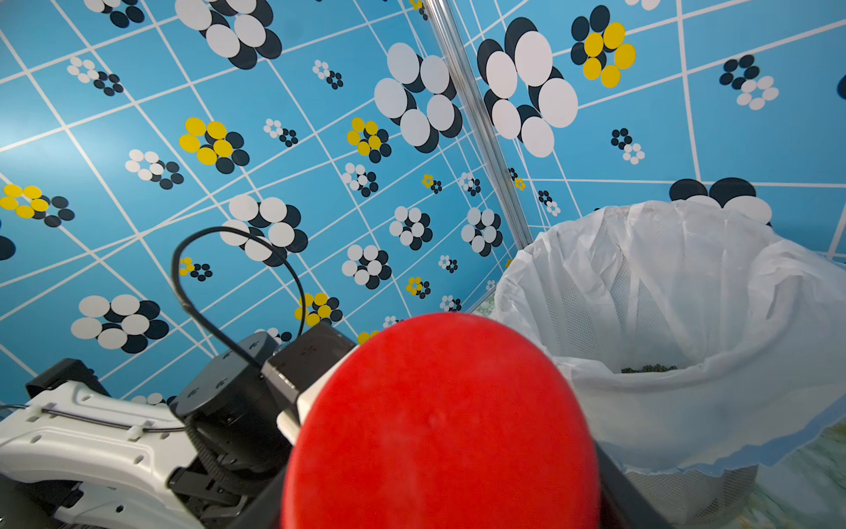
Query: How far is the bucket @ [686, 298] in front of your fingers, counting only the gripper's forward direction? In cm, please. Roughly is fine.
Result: 23 centimeters along the approach axis.
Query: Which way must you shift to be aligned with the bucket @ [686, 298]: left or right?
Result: The bucket @ [686, 298]? right.
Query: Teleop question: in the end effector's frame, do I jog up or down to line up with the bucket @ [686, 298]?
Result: Move down.
